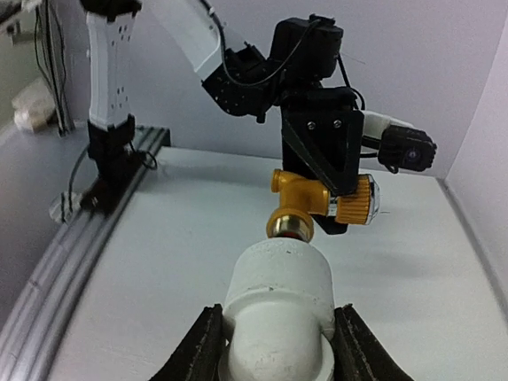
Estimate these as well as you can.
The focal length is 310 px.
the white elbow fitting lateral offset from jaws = Left 0.2 cm.
